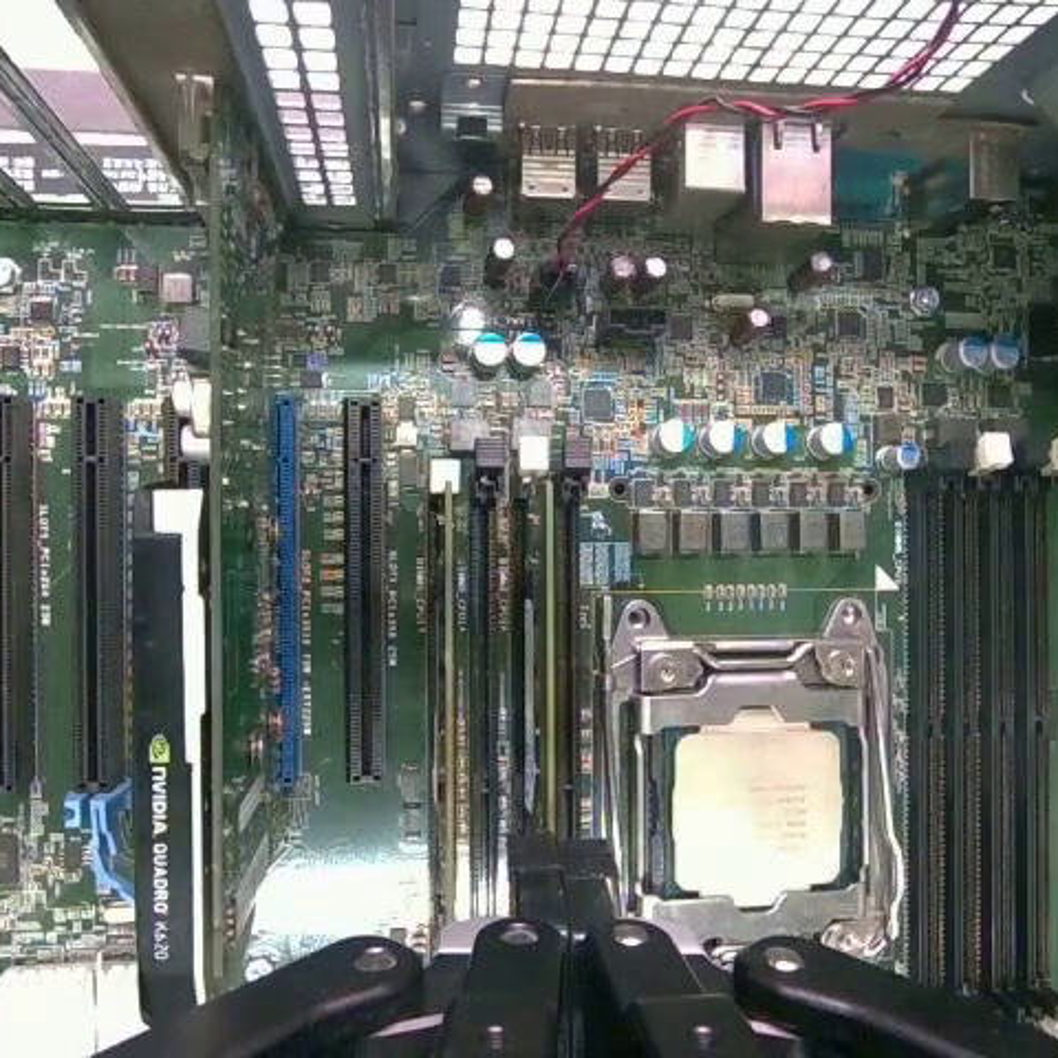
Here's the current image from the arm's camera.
width of the processor at <754, 803>? 4.4cm
What is the depth value of the processor at <754, 803>? 21.4cm
What's the distance between the ram stick at <547, 664> and the processor at <754, 803>? 6.2cm
